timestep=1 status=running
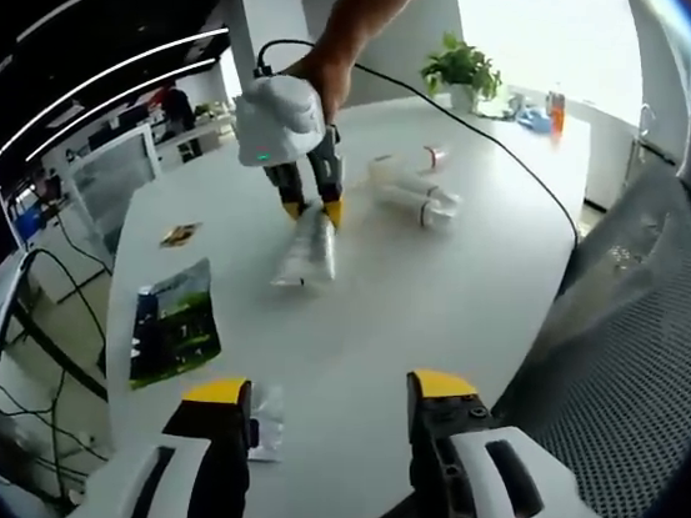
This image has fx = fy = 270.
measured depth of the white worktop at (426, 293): 0.23 metres
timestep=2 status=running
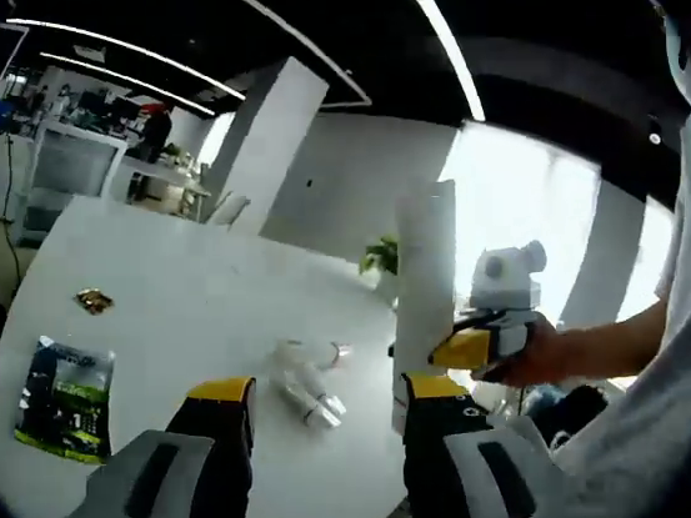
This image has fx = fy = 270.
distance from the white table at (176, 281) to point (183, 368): 0.27 metres
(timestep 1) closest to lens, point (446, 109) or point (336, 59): Point (336, 59)
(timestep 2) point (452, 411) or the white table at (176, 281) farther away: The white table at (176, 281)
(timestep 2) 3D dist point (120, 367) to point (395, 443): 0.41 metres
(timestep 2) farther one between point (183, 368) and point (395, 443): Point (395, 443)
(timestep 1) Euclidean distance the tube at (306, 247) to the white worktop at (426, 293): 0.13 metres
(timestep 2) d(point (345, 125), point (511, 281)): 3.75 metres
